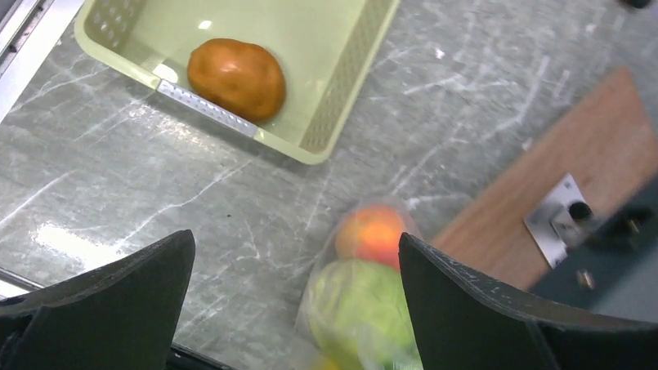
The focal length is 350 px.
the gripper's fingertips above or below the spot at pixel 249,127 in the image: below
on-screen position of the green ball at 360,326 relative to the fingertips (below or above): below
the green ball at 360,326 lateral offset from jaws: 4.2 cm to the right
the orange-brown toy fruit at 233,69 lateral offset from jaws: 6.1 cm to the left
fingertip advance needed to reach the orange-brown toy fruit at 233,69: 19.3 cm
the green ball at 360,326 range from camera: 25.1 cm
